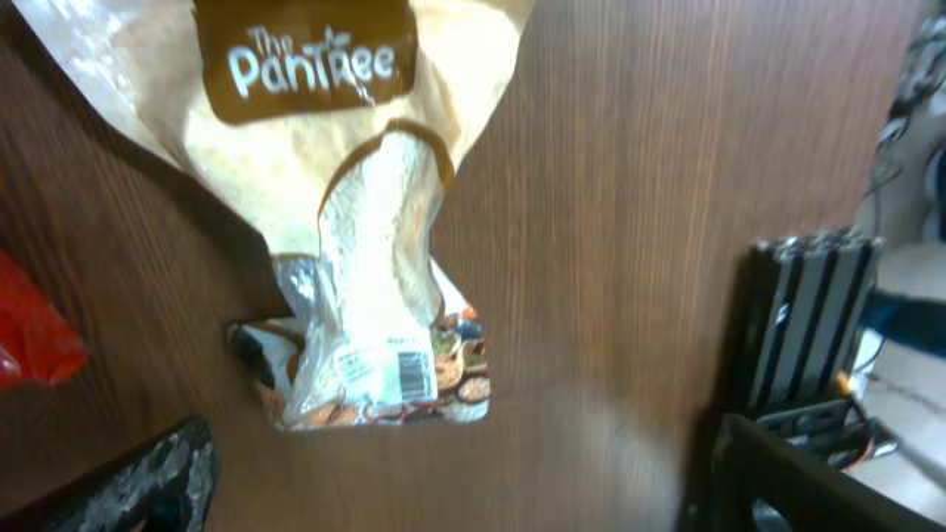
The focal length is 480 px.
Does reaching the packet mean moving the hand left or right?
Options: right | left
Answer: left
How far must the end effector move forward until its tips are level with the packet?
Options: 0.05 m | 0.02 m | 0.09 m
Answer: 0.09 m
